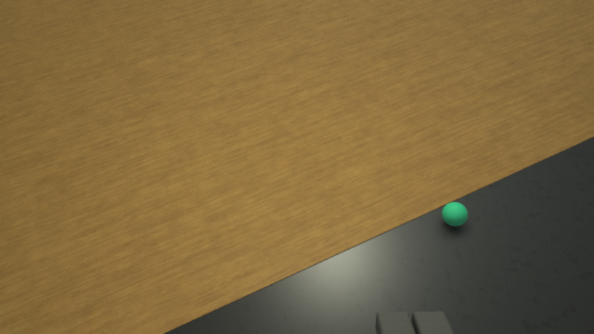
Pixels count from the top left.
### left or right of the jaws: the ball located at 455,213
right

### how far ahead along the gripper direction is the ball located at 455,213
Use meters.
about 0.322 meters

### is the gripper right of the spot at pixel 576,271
no

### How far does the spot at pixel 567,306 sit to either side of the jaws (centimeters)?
right by 25.6 centimeters

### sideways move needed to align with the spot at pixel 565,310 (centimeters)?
right by 25.3 centimeters

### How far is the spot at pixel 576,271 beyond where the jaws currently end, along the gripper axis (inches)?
about 10.8 inches

